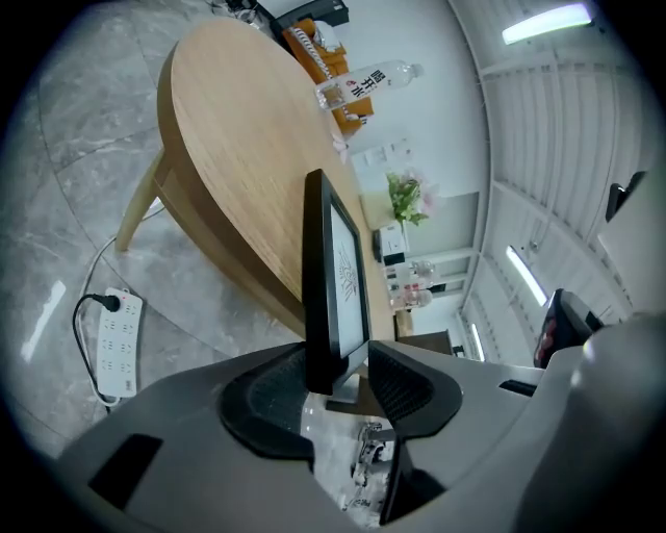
Input: camera to point [471, 305] distance pls
Roughly is fine. Reply in plain English.
Output: The camera sees point [471, 305] at a depth of 3.9m.
Input: What is the true 3D distance from point [389, 158] to point [395, 307]? Roughly is fine. Reply in plain English.
Output: From point [389, 158] to point [395, 307] it is 2.4m.
Input: camera to point [367, 397] distance pls
Roughly is fine. Reply in plain English.
Output: The distance from the camera to point [367, 397] comes out to 0.8m.
Input: Point [471, 305] is how far from point [468, 326]? Roughly is fine. Reply in plain English.
Output: The actual distance between point [468, 326] and point [471, 305] is close to 0.9m.
Input: How far does point [389, 158] lie from the point of view of this shot? Roughly is fine. Reply in plain English.
Output: Along the camera's viewing axis, point [389, 158] is 2.1m out.
Input: distance from camera to point [417, 182]? Roughly is fine. Reply in plain English.
Output: Measured from the camera, point [417, 182] is 0.3m away.
Input: How far from the camera would you say point [360, 179] is? Roughly is fine. Reply in plain English.
Output: The depth of point [360, 179] is 2.6m.
Input: Okay, point [468, 326] versus point [395, 307]: which one's closer to the camera? Reply in plain English.
Output: The nearer to the camera, of point [468, 326] and point [395, 307], is point [395, 307].
